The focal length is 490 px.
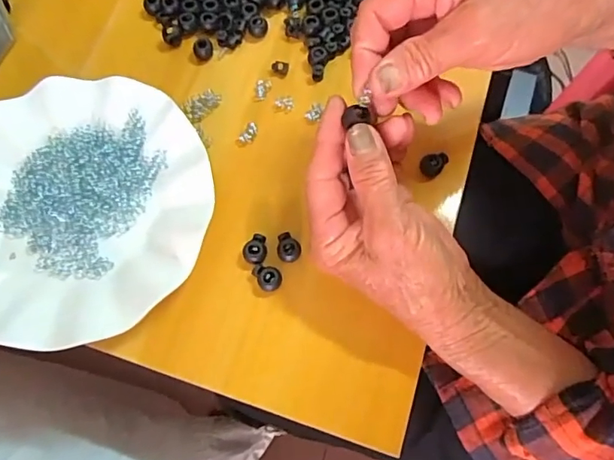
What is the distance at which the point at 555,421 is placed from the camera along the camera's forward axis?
0.881 feet

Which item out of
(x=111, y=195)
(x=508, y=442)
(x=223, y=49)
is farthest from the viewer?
(x=223, y=49)

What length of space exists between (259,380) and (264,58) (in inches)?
9.36

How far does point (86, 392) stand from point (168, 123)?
0.918ft

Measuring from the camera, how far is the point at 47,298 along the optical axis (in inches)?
12.03

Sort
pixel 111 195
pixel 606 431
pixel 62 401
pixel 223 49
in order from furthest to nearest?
pixel 62 401
pixel 223 49
pixel 111 195
pixel 606 431

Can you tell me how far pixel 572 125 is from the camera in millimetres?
443

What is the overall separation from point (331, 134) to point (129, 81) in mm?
160

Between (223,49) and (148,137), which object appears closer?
(148,137)

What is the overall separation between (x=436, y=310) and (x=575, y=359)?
0.309 feet

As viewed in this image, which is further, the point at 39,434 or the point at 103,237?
the point at 39,434

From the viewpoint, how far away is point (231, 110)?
1.191ft

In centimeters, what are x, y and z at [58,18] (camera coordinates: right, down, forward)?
(-20.4, -17.4, 39.9)

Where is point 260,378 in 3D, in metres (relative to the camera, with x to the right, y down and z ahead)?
(-0.028, 0.091, 0.300)

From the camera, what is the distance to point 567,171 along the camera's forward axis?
40.9cm

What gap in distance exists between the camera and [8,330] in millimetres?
288

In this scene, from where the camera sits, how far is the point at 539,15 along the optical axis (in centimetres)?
23.9

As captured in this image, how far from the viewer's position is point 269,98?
1.195 feet

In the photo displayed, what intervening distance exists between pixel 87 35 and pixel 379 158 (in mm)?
280

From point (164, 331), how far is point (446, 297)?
17.6cm

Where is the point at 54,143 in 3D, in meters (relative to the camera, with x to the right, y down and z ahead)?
(-0.177, -0.061, 0.340)

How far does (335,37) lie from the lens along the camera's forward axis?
377 millimetres

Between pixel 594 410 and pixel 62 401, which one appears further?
pixel 62 401
